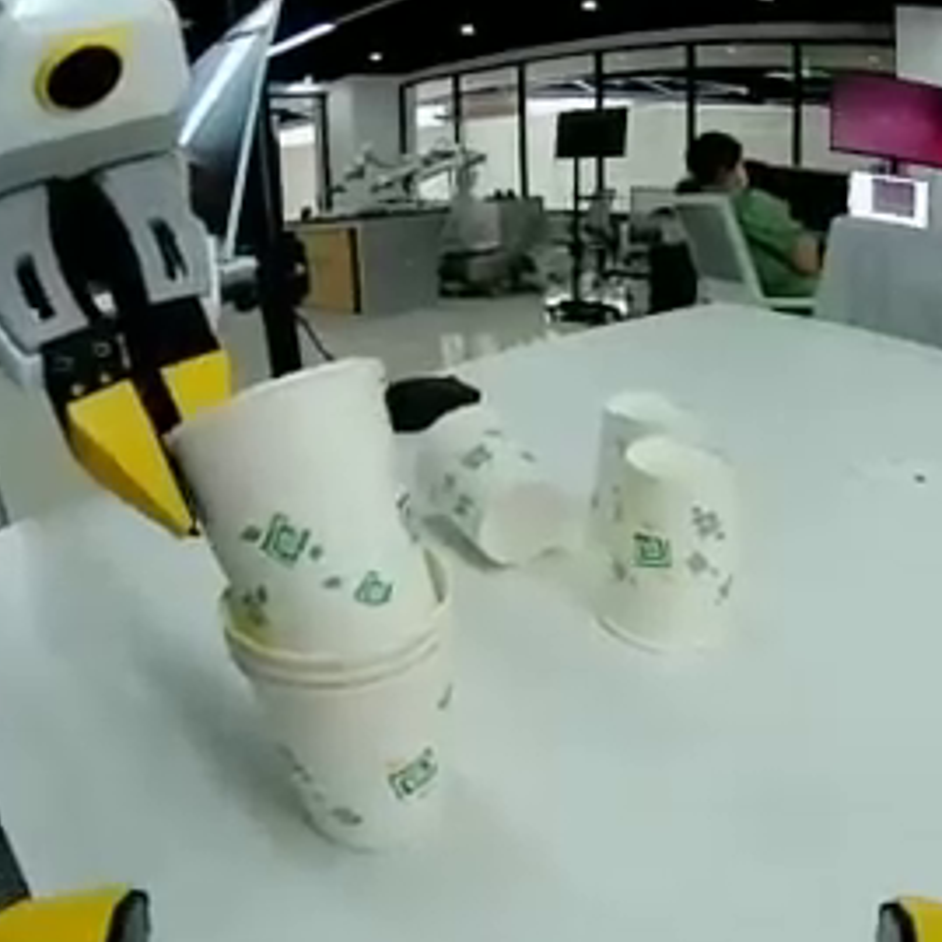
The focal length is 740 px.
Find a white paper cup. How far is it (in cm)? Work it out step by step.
Location: (670, 523)
Edge pixels: (662, 650), (681, 444)
Size in pixels = sqrt((681 - 662)**2 + (650 - 444)**2) = 207 px
Physical size ~ 9.8 cm
Distance from the camera = focal length * physical size / size in pixels = 740 * 9.8 / 207 = 35.0 cm
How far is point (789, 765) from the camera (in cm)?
27.4
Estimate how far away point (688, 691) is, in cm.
31.8
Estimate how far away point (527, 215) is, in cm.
509.0
